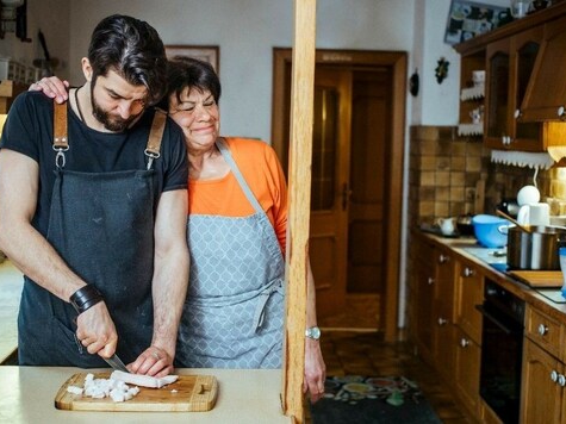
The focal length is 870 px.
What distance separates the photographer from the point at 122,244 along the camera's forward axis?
2140 mm

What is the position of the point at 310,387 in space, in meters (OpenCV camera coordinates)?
(0.07, 0.46, 2.26)

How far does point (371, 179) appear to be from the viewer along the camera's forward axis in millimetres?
7612

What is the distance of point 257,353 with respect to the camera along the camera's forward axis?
238cm

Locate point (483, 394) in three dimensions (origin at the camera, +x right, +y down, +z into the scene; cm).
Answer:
(94, 86, 410)

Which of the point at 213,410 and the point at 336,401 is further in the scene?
the point at 336,401

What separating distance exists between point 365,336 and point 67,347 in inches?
170

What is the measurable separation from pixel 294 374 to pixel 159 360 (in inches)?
16.2

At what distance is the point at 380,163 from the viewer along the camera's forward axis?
7590 mm

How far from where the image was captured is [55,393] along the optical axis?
186 centimetres

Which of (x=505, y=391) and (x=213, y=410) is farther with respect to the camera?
(x=505, y=391)

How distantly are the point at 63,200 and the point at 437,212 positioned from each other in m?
4.07

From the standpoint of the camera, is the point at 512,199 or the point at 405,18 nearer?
the point at 512,199

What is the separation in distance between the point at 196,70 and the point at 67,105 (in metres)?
0.37

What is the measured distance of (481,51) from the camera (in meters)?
5.18

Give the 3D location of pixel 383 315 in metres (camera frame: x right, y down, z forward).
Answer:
(0.72, 0.75, 6.32)

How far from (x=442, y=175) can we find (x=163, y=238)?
3916mm

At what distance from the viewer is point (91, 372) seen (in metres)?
2.01

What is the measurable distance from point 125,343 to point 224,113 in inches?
154

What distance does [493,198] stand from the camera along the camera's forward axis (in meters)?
5.72

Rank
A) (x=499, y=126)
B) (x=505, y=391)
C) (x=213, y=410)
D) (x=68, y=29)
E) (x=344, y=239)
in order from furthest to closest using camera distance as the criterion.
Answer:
(x=344, y=239), (x=68, y=29), (x=499, y=126), (x=505, y=391), (x=213, y=410)

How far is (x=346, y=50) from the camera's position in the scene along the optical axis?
19.7ft

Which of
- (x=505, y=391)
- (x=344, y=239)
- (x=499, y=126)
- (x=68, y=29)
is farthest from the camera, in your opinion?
(x=344, y=239)
